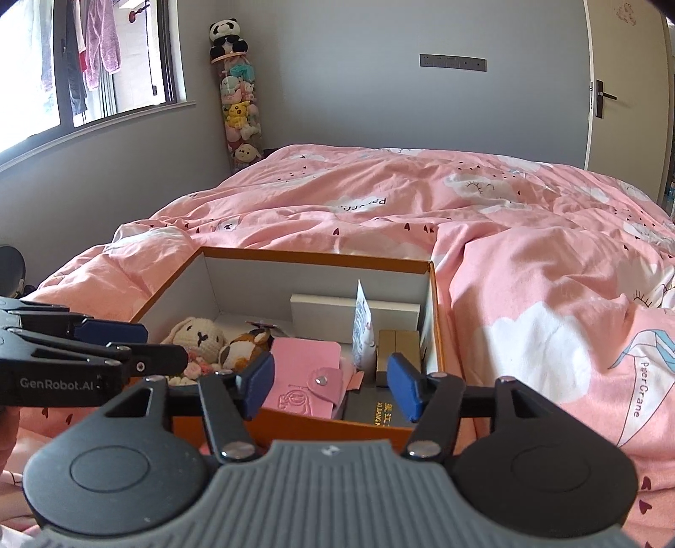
distance from the white tube at [362, 332] to the black book at [374, 411]?
79mm.
distance from the fox plush at [244, 348] to the pink snap wallet at [302, 377]?
68mm.
distance from the tall plush-toy column at [238, 108] to the orange box at [316, 256]?
2076mm.
distance from the white box at [320, 309] to the spot at pixel [338, 39]?
2105mm.
distance from the cream bunny plush at [198, 335] to the spot at pixel [497, 116]?
2112mm.
distance from the spot at pixel [166, 209] to the spot at pixel [403, 301]?
719mm.
Give me the depth of the tall plush-toy column at [238, 108].
1929mm.
